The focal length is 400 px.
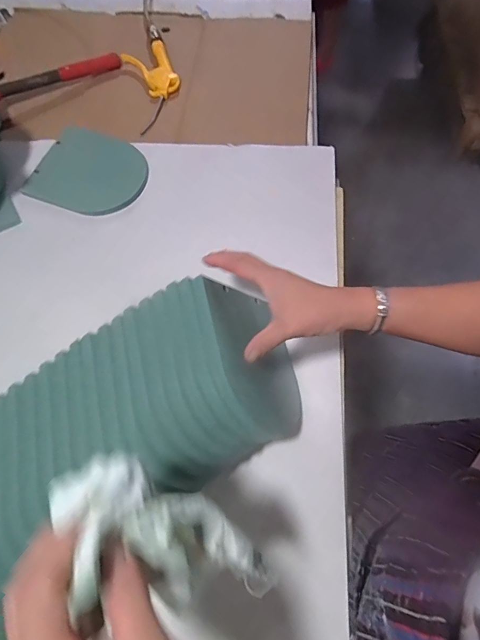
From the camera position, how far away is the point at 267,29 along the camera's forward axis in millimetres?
776

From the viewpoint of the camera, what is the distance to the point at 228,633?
403 mm

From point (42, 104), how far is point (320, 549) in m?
0.85

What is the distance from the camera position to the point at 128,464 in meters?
0.24

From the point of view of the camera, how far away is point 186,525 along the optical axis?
0.24 m

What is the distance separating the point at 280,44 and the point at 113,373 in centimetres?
71.6

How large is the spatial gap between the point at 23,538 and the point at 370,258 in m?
1.86

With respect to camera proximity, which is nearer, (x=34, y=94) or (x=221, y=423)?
(x=221, y=423)

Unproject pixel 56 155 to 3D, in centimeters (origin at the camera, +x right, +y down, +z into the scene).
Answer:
(-29.6, -26.6, 65.0)

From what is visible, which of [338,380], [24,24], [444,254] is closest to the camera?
[338,380]

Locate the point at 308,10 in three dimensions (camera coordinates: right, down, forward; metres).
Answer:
(0.149, -0.673, 0.861)

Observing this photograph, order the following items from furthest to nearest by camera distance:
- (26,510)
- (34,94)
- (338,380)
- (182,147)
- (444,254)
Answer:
(444,254)
(34,94)
(182,147)
(338,380)
(26,510)

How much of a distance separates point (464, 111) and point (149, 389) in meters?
2.08

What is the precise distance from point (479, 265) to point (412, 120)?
0.77 m

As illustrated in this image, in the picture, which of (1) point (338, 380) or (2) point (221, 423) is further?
(1) point (338, 380)

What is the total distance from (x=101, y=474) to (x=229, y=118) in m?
0.66

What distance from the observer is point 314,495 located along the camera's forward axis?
1.490ft

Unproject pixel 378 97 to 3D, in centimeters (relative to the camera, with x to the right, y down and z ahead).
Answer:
(68.0, -109.0, 193.2)

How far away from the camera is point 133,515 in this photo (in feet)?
0.73

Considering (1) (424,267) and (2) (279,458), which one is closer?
(2) (279,458)

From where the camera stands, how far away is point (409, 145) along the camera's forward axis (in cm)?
186.2

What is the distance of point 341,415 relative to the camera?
0.48 meters

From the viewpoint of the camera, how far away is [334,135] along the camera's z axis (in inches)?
76.86
